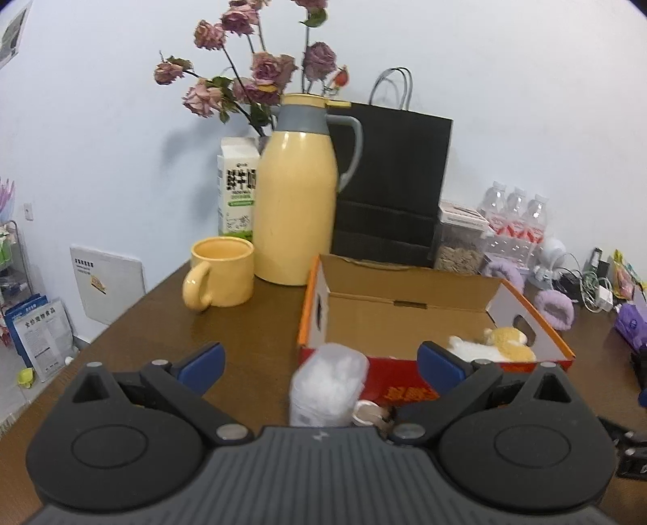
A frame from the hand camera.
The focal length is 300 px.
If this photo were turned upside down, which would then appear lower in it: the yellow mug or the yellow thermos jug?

the yellow thermos jug

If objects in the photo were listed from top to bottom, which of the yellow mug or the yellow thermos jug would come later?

the yellow mug

